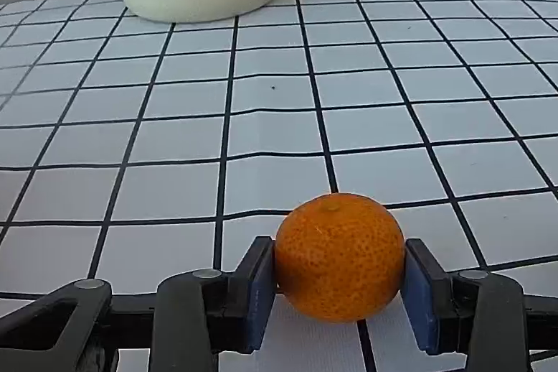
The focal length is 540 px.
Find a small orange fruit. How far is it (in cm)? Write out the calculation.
Pixel: (338, 256)
Endpoints: (339, 193), (339, 321)
Size in the image = 321 − 193 = 128 px
Real size ≈ 3.4 cm
Depth = focal length × real size ÷ size in the image = 540 × 3.4 ÷ 128 = 14.3 cm
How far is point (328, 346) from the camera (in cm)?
15.4
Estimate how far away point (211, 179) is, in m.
0.226
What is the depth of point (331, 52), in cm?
33.6
